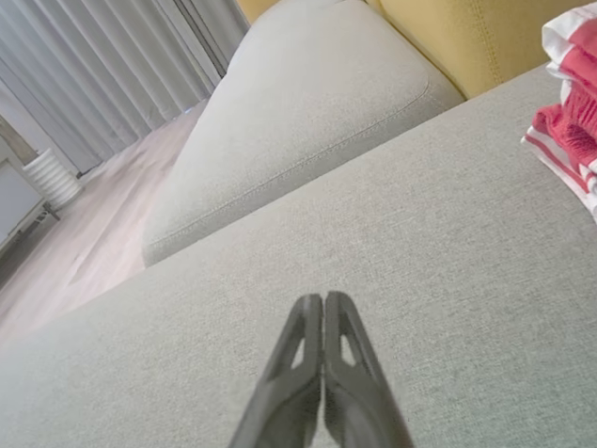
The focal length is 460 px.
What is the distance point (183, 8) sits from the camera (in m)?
3.617

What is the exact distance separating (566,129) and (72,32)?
4.178 meters

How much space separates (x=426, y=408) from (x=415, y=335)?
1.68 inches

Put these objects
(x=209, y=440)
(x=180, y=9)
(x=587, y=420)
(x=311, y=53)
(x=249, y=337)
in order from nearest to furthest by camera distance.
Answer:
1. (x=587, y=420)
2. (x=209, y=440)
3. (x=249, y=337)
4. (x=311, y=53)
5. (x=180, y=9)

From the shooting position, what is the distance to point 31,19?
144.78 inches

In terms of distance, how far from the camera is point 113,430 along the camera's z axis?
0.317 meters

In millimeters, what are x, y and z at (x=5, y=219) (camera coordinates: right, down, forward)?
(-1731, -21, 2799)

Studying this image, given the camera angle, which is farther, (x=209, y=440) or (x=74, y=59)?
(x=74, y=59)

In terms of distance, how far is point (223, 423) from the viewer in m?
0.265

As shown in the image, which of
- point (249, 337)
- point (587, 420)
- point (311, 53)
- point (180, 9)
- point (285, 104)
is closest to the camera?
point (587, 420)

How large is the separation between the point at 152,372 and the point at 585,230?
0.303 metres

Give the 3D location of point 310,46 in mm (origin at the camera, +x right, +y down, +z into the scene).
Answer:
(31, -422, 1153)

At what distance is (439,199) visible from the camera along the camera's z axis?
32.2cm

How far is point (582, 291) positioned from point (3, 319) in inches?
96.50

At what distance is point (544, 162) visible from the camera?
288 millimetres

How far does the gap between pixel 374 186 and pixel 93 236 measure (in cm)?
227.3

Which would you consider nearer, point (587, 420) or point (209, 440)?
point (587, 420)

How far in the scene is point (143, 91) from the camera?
390.8 cm

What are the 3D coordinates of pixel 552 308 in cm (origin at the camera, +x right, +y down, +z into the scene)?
(12.0, 3.9, 21.0)

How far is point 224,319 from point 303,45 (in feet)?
3.245

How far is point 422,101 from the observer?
65.0cm

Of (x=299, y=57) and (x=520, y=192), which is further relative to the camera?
(x=299, y=57)

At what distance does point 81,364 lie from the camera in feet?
1.404
